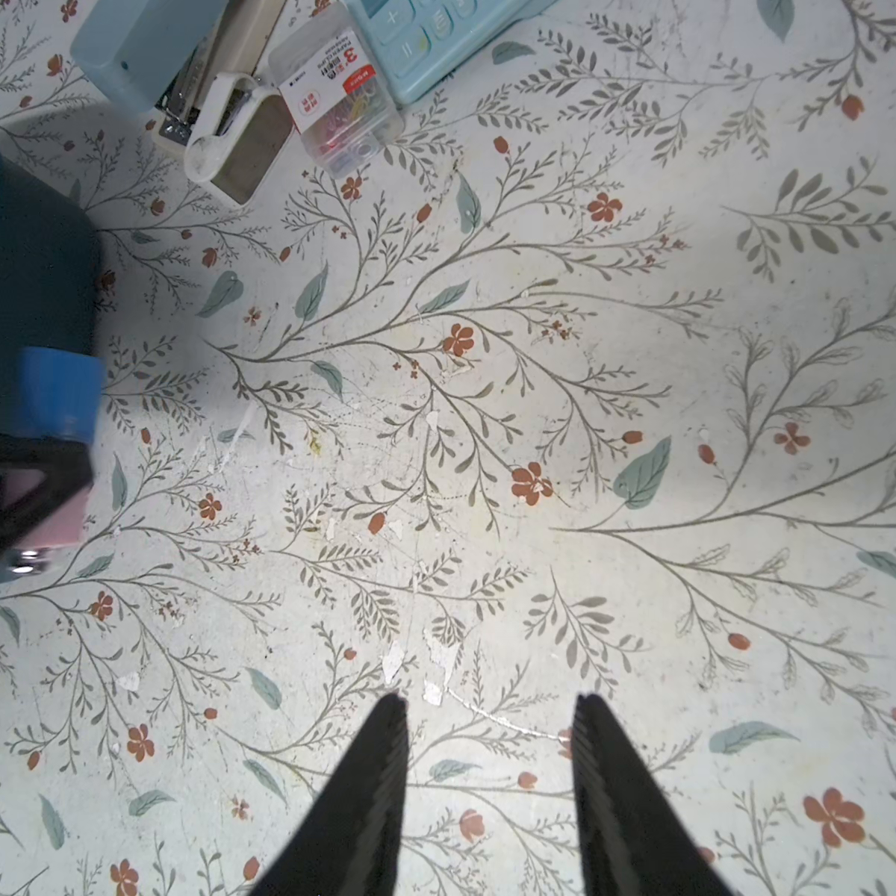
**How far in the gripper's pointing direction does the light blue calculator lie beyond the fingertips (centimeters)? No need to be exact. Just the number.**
25

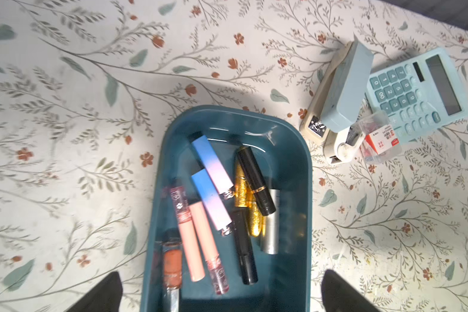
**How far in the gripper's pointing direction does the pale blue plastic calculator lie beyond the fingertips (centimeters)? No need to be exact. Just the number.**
29

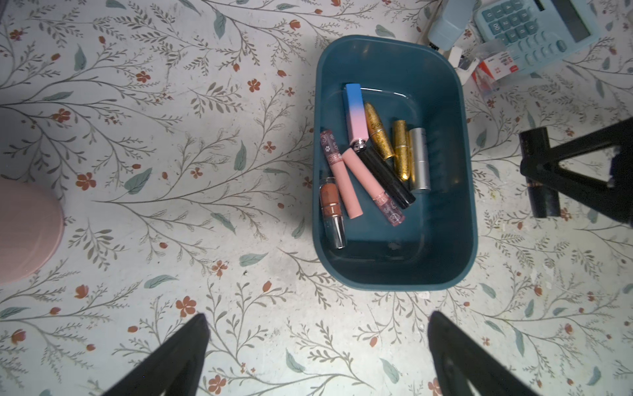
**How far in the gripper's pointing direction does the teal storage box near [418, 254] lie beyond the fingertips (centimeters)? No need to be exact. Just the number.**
15

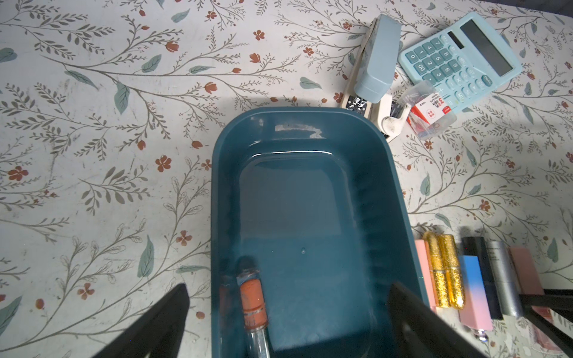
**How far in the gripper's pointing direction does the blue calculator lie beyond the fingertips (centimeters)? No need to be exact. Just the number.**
30

